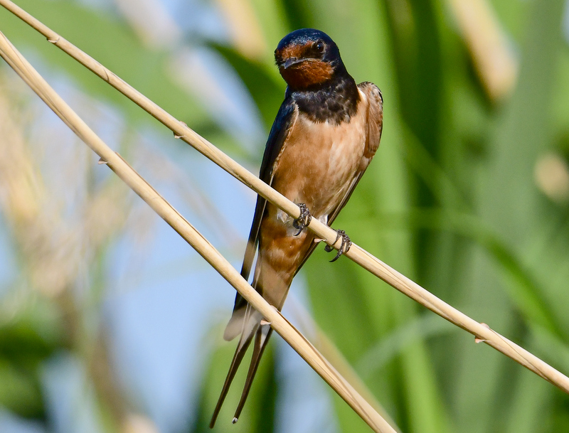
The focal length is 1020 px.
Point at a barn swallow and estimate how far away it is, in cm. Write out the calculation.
Location: (304, 176)
Edge pixels: (235, 421), (335, 45)
Apparent span = sqrt((335 - 235)**2 + (421 - 45)**2) = 389 px
Real span ~ 16.0 cm
Distance = focal length * real span / apparent span = 1020 * 16.0 / 389 = 42.0 cm
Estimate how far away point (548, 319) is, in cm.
37.9
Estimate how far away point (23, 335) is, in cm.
50.9
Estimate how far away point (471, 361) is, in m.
0.438
